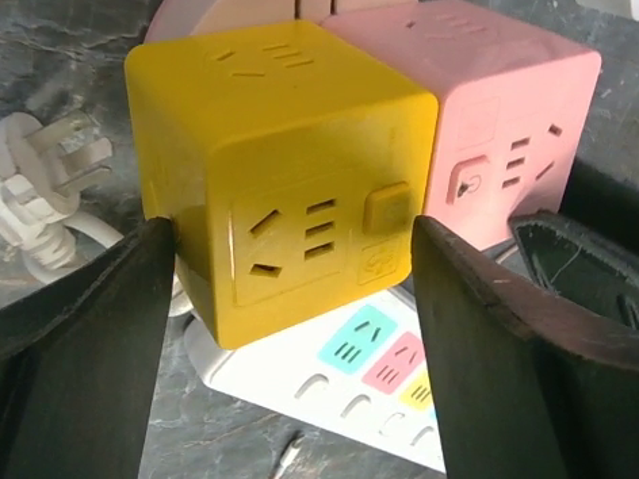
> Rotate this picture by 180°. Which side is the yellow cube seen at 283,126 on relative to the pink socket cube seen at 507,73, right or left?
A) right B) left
A
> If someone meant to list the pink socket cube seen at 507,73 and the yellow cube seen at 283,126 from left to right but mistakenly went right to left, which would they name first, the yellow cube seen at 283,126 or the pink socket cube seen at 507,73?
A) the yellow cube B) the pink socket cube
B
